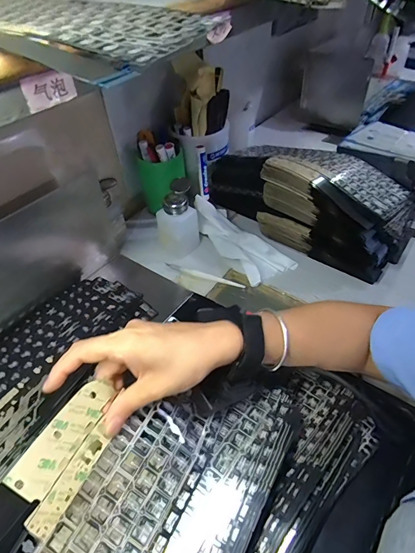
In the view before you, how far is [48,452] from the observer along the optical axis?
253mm

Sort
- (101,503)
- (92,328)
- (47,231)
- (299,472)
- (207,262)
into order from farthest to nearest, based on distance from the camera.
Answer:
(207,262) → (47,231) → (92,328) → (299,472) → (101,503)

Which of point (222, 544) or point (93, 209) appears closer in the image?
point (222, 544)

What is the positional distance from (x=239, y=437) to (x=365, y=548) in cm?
15.1

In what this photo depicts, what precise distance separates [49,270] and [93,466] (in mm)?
355

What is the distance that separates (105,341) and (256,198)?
1.380ft

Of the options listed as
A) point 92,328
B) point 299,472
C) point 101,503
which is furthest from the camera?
point 92,328

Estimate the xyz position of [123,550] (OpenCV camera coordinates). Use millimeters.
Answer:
(-63, 207, 259)

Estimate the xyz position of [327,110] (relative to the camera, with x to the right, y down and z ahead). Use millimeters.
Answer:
(361, -499, 1032)

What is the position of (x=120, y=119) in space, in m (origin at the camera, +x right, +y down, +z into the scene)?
(-0.151, -0.274, 0.597)

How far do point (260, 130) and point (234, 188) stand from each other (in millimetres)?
456

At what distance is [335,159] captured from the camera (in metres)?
0.578

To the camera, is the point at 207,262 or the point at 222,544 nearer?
the point at 222,544

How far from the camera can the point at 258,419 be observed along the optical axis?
345mm

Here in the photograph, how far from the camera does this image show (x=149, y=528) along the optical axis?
0.272m

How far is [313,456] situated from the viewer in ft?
1.123

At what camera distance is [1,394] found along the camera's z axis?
0.417m

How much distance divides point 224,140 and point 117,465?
60.5cm

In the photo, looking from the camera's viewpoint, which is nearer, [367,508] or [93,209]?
[367,508]

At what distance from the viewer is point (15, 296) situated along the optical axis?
521mm

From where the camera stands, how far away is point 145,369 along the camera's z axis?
275mm

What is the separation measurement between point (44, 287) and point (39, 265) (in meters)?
0.035

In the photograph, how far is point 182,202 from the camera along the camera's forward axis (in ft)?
1.839
